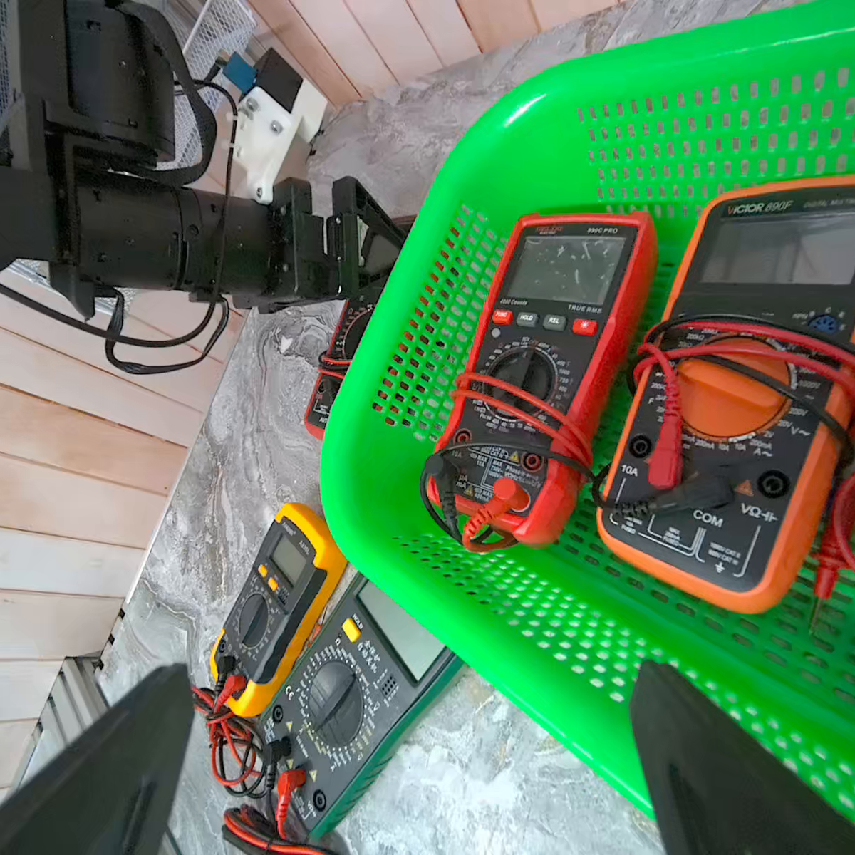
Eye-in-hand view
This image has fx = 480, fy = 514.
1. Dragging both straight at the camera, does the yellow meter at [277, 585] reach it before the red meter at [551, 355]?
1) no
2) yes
1) no
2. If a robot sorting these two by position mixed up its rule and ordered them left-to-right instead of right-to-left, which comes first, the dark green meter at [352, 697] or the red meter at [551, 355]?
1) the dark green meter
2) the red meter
1) the dark green meter
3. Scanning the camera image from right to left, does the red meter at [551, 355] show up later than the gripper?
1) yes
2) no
2) no
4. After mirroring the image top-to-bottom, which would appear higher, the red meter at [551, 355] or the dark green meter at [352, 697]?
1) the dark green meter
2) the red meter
1) the dark green meter
